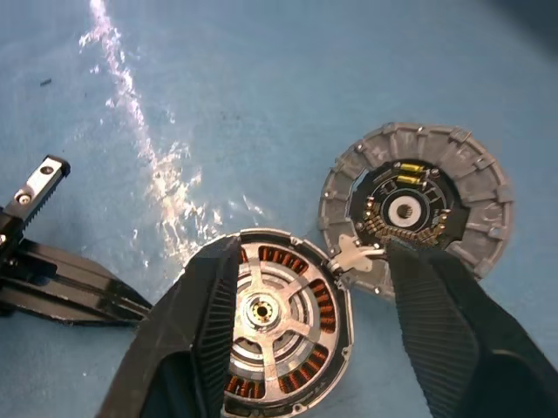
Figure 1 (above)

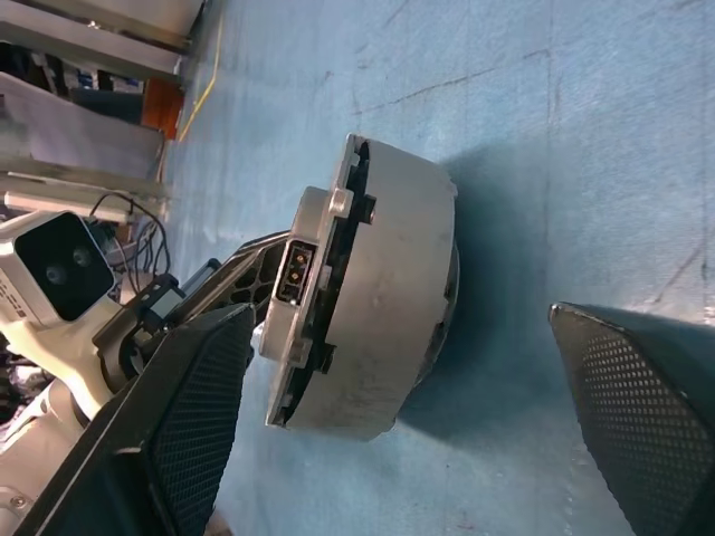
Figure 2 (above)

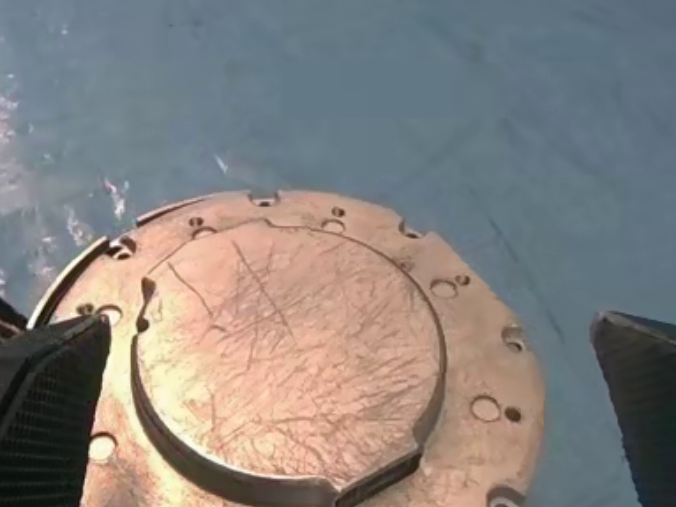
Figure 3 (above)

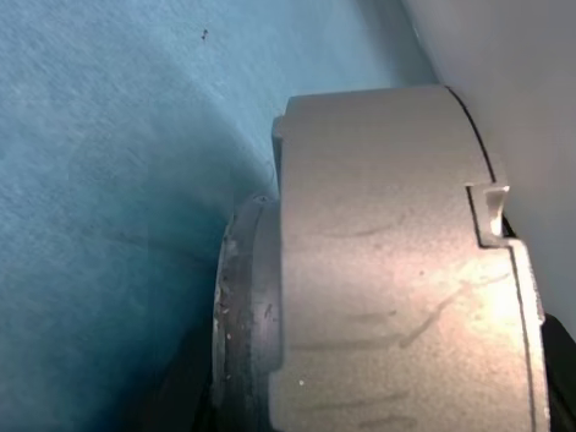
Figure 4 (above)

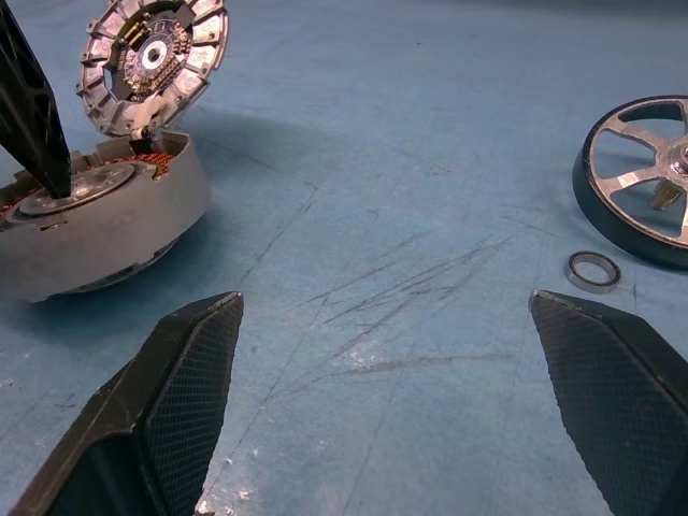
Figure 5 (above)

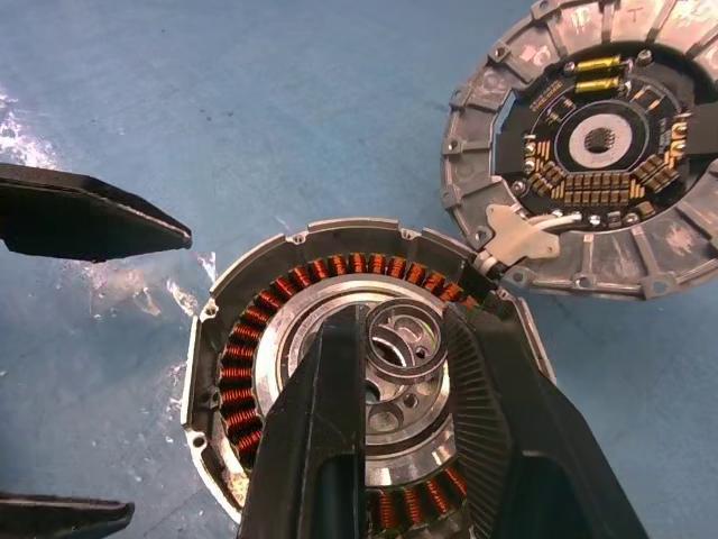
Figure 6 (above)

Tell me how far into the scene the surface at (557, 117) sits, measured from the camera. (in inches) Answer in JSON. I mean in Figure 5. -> {"answer_in": 10.2}
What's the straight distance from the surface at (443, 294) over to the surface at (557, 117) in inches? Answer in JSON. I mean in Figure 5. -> {"answer_in": 6.4}
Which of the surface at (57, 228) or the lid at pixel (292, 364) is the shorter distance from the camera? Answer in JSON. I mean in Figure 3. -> {"answer": "lid at pixel (292, 364)"}
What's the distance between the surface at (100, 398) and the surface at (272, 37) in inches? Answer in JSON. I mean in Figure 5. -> {"answer_in": 15.1}
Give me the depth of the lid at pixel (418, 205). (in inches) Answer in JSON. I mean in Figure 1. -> {"answer_in": 6.5}
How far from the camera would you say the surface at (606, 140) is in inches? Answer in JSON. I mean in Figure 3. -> {"answer_in": 9.5}
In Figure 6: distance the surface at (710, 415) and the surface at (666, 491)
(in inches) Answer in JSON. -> {"answer_in": 1.4}
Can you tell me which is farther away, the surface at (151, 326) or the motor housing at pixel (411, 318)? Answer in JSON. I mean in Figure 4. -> {"answer": "surface at (151, 326)"}
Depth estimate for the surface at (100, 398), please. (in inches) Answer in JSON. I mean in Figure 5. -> {"answer_in": 2.4}
